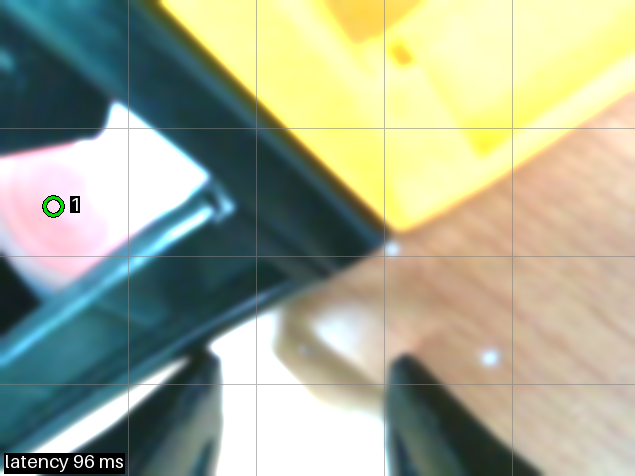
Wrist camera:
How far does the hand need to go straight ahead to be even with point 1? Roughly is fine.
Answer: 3 cm
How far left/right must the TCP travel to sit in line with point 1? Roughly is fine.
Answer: 7 cm left
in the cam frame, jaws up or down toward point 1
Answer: up
